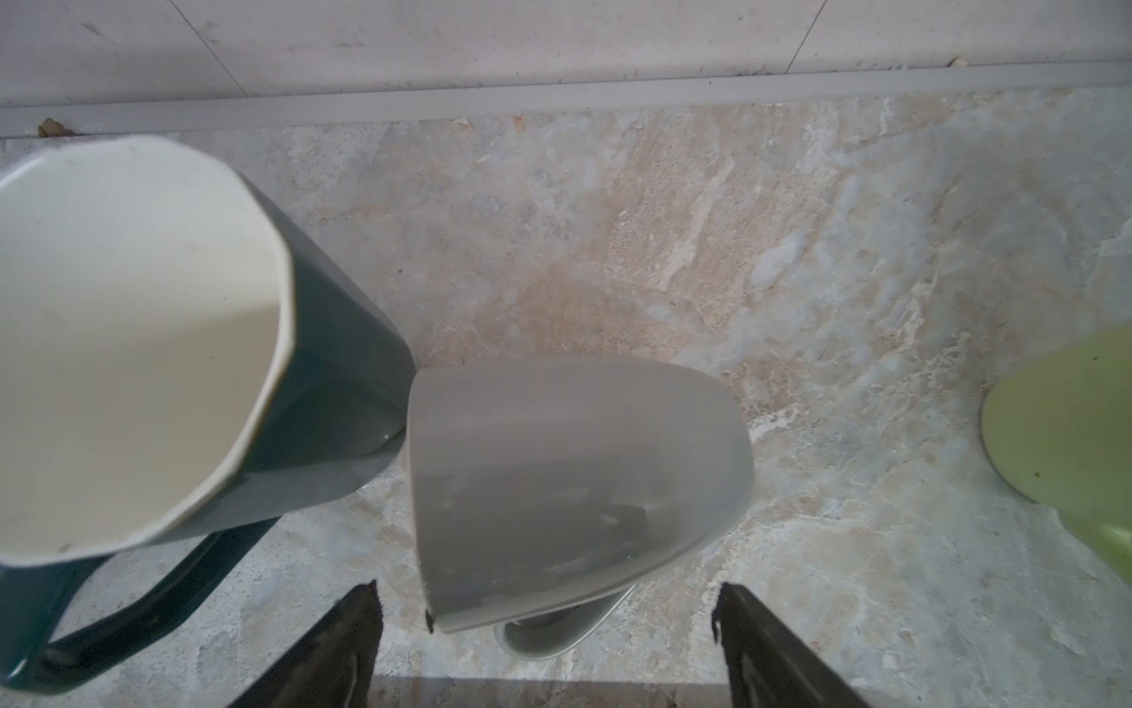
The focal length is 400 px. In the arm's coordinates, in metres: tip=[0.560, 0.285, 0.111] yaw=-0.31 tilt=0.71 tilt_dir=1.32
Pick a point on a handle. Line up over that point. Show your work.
Handle: pixel (88, 655)
Spot straight below the gripper: (551, 550)
Offset right in the image ≈ -0.111 m
Offset up in the image ≈ -0.010 m
Image right, in the arm's axes = (cos(yaw), sin(yaw)) = (cos(-0.31), sin(-0.31)) = (0.952, -0.305)
Image up, in the arm's axes = (-sin(yaw), cos(yaw)) = (0.305, 0.952)
Move = offset right · image right + offset up · image up = -0.111 · (0.952, -0.305) + (-0.010) · (0.305, 0.952) = (-0.109, 0.024) m
Target = tip + move = (0.560, 0.285) + (-0.109, 0.024) = (0.451, 0.309) m
Length of the move = √((-0.109)² + 0.024²) = 0.112 m
Lined up already (within 0.02 m)? 0.112 ≥ 0.02, so no
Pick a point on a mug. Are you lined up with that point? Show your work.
Mug: pixel (285, 372)
Spot straight below the gripper: (551, 550)
Offset right in the image ≈ -0.049 m
Offset up in the image ≈ 0.047 m
Image right, in the arm's axes = (cos(yaw), sin(yaw)) = (cos(-0.31), sin(-0.31)) = (0.952, -0.305)
Image up, in the arm's axes = (-sin(yaw), cos(yaw)) = (0.305, 0.952)
Move = offset right · image right + offset up · image up = -0.049 · (0.952, -0.305) + 0.047 · (0.305, 0.952) = (-0.032, 0.060) m
Target = tip + move = (0.560, 0.285) + (-0.032, 0.060) = (0.528, 0.345) m
Length of the move = √((-0.032)² + 0.060²) = 0.068 m
Lined up (within 0.02 m)? 0.068 ≥ 0.02, so no
